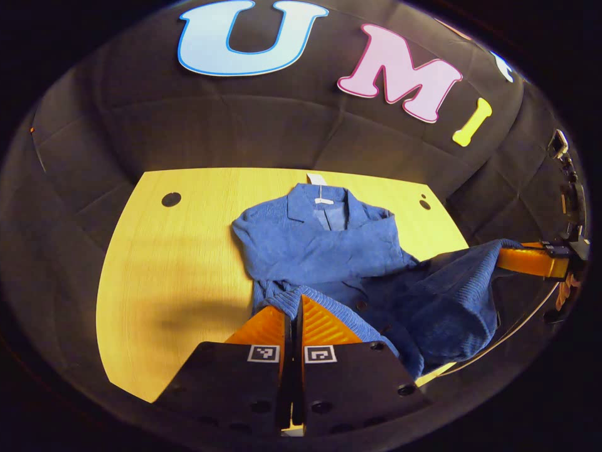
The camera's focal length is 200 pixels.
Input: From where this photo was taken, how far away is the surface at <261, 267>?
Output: Looks like 35.2 cm.
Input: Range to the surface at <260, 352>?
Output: The surface at <260, 352> sits about 7.0 cm away.
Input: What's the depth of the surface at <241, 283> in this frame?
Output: The camera is 36.4 cm from the surface at <241, 283>.
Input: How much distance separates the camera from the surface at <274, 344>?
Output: Its depth is about 8.2 cm.
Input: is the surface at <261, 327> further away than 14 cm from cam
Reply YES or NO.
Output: NO
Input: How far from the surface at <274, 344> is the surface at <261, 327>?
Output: Approximately 1.9 cm.
